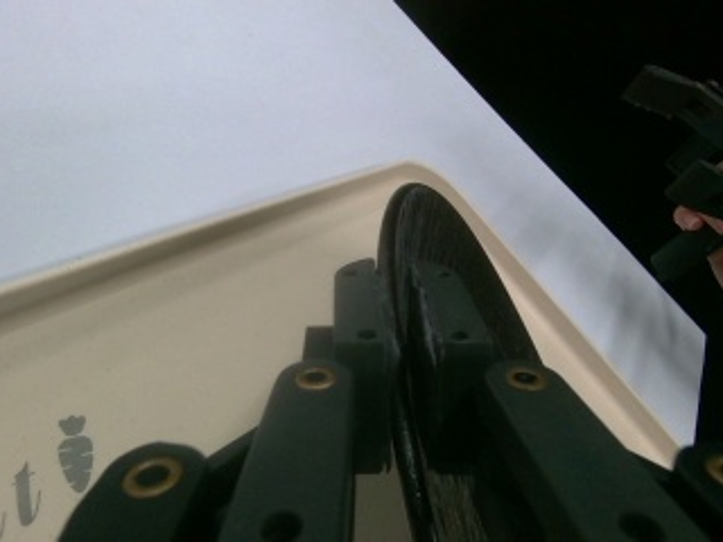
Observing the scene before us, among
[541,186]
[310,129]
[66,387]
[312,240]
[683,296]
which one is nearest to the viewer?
[66,387]

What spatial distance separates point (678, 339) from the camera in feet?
1.452

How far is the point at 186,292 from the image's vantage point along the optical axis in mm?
177

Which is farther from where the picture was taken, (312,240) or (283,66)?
(283,66)

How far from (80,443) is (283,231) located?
12.0 cm

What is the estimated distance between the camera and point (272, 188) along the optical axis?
242mm

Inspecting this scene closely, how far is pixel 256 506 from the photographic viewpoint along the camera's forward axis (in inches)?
1.90

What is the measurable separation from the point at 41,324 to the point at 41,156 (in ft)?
0.236

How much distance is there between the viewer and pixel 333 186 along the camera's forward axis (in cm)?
24.9

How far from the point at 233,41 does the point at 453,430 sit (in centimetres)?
28.9

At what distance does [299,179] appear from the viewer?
0.844 feet

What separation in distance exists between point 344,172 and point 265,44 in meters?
0.108

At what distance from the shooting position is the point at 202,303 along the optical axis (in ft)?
0.586

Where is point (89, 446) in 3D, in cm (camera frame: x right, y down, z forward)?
(-7.6, 4.9, 13.3)

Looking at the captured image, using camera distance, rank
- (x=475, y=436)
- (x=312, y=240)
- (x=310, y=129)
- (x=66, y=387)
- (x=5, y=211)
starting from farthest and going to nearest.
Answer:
(x=310, y=129)
(x=312, y=240)
(x=5, y=211)
(x=66, y=387)
(x=475, y=436)

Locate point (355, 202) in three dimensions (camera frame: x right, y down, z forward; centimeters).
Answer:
(-0.3, -3.8, 26.9)

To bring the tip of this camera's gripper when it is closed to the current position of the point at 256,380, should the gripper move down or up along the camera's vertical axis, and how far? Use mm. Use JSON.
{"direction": "down", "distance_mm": 32}

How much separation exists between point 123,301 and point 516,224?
0.986 ft

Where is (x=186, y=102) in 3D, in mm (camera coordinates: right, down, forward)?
(-87, -84, 240)

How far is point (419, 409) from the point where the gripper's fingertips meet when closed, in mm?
34

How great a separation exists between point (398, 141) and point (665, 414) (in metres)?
0.270

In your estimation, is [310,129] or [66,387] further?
[310,129]

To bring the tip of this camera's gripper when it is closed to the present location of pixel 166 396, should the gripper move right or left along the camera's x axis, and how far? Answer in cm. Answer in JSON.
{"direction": "left", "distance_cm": 6.8}

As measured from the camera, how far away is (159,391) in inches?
5.99

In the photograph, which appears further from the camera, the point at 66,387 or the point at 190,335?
the point at 190,335

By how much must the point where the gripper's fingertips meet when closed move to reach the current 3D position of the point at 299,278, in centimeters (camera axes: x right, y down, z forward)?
(-3.3, -0.4, 10.0)

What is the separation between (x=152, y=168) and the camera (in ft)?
0.672
